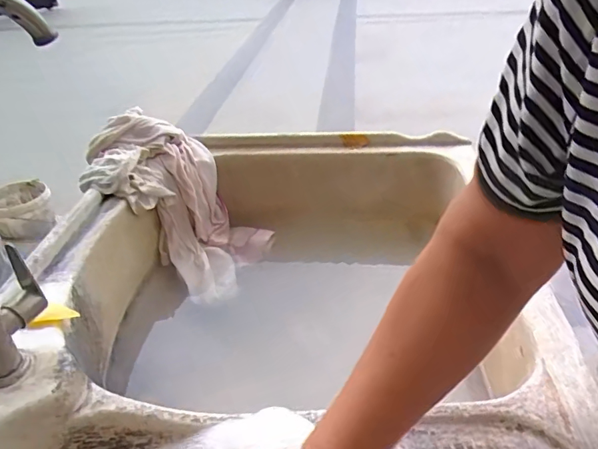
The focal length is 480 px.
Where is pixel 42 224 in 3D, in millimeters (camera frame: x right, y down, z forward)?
(-1276, 2, 2372)

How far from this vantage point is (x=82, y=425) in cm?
43.3

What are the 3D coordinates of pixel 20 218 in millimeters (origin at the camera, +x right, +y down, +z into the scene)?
(-1365, -28, 2344)

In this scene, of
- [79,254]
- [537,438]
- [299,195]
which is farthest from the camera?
[299,195]

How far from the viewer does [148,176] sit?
0.74m

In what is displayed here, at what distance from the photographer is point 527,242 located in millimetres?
301

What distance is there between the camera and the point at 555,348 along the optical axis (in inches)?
16.65

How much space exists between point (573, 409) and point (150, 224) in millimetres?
600

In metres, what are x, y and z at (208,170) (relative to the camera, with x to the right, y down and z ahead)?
(-0.151, -0.089, 0.795)

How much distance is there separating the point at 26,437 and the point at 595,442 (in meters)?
0.46

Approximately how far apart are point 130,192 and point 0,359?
0.34m

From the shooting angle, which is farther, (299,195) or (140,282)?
(299,195)

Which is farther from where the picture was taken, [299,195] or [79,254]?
[299,195]

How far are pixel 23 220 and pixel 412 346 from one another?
8.156 ft

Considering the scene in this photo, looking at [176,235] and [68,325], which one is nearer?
[68,325]

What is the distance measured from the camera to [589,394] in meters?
0.38

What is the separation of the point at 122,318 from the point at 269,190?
0.31 m

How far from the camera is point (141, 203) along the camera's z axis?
723mm

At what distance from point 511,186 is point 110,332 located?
54.0cm

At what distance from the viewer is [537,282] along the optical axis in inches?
12.24

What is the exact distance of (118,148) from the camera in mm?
772

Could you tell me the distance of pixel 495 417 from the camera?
1.272 ft

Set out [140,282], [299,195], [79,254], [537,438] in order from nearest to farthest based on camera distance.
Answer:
[537,438]
[79,254]
[140,282]
[299,195]
